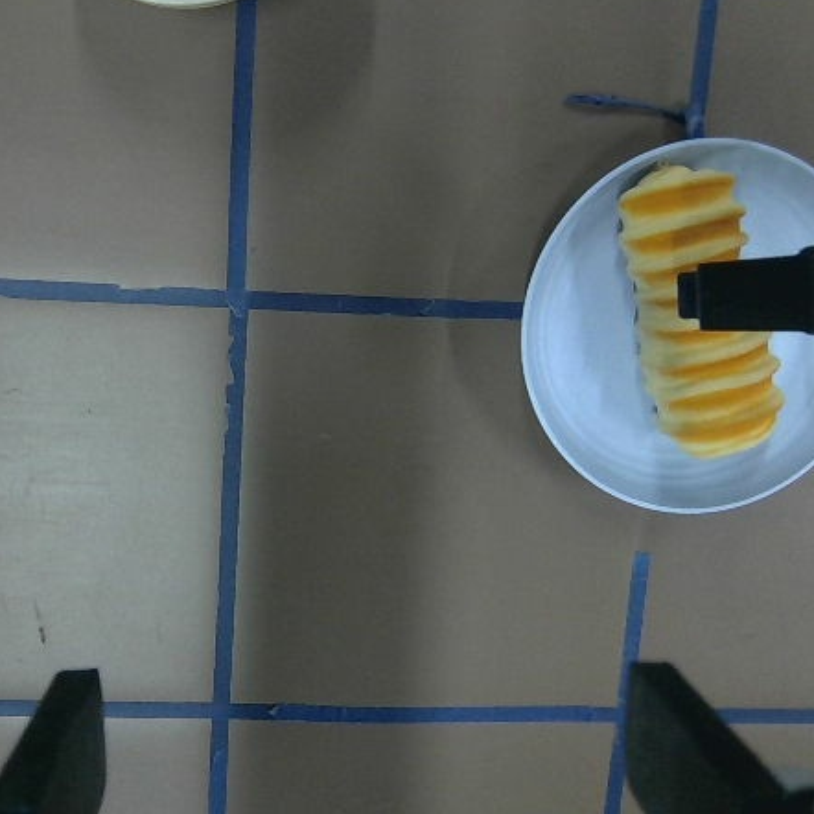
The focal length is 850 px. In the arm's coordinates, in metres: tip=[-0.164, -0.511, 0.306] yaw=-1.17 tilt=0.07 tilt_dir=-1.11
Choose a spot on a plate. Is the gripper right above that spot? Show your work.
Plate: pixel (584, 382)
Where the gripper would land: (280, 419)
Offset right in the picture ≈ 0.171 m
Offset up in the picture ≈ 0.017 m
Picture right, in the arm's axes = (cos(yaw), sin(yaw)) = (cos(-1.17), sin(-1.17)) = (0.390, -0.921)
Picture up, in the arm's axes = (-sin(yaw), cos(yaw)) = (0.921, 0.390)
Move = offset right × picture right + offset up × picture up = 0.171 × (0.390, -0.921) + 0.017 × (0.921, 0.390) = (0.082, -0.151) m
Goal = tip + move = (-0.164, -0.511) + (0.082, -0.151) = (-0.082, -0.662) m
Length of the move = √(0.082² + (-0.151)²) = 0.172 m
Lined up (within 0.02 m)? 0.172 ≥ 0.02, so no
